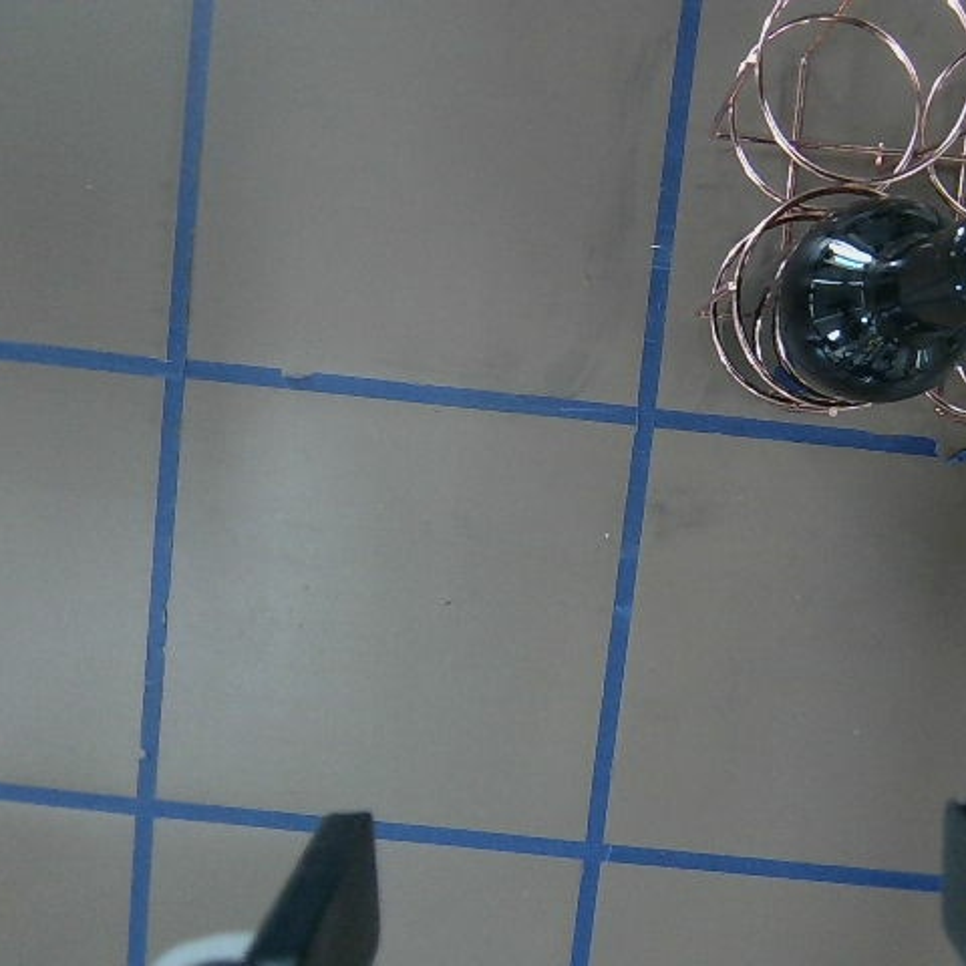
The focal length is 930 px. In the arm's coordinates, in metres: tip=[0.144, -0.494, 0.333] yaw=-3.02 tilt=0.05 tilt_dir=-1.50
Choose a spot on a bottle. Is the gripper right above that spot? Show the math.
Bottle: at (890, 290)
Where the gripper would land: (607, 563)
Error right in the image: about 0.085 m
Error up in the image: about 0.111 m
Image right, in the arm's axes = (cos(yaw), sin(yaw)) = (cos(-3.02), sin(-3.02)) = (-0.993, -0.121)
Image up, in the arm's axes = (-sin(yaw), cos(yaw)) = (0.121, -0.993)
Move = error right * image right + error up * image up = 0.085 * (-0.993, -0.121) + 0.111 * (0.121, -0.993) = (-0.071, -0.121) m
New position = tip + move = (0.144, -0.494) + (-0.071, -0.121) = (0.073, -0.615) m
Distance to move = sqrt((-0.071)^2 + (-0.121)^2) = 0.140 m
Lined up (within 0.02 m)? 0.140 >= 0.02, so no
